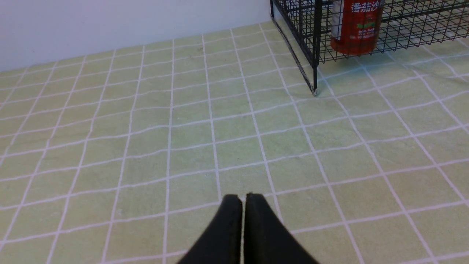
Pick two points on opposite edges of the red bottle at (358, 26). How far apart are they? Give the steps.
Physical span ≈ 4.8 cm
Opposite edges: (332, 25), (379, 28)
Span in the image = √((379 − 332)² + (28 − 25)²) = 47 px
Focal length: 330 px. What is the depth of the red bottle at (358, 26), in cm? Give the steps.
Depth = focal length × physical span / span in the image = 330 × 4.8 / 47 = 33.7 cm
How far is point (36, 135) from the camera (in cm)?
40.3
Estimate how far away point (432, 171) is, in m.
0.290
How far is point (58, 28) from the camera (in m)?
0.521
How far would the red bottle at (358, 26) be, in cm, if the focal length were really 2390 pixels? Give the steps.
Depth = focal length × physical span / span in the image = 2390 × 4.8 / 47 = 244.1 cm
